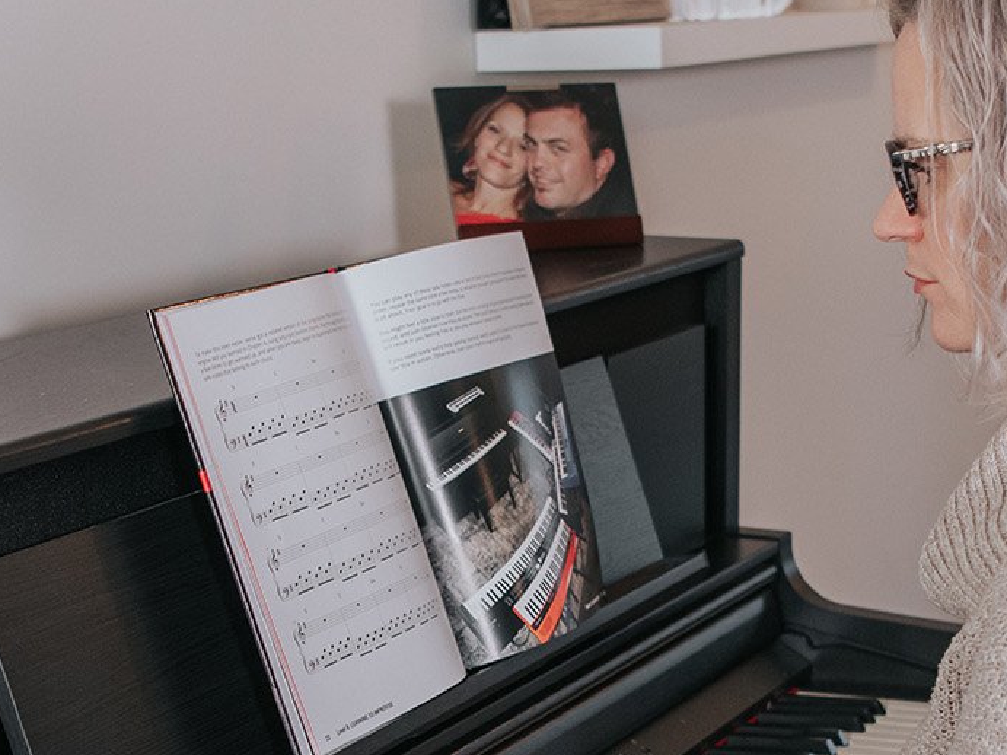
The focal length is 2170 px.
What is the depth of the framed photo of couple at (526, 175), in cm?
208.0
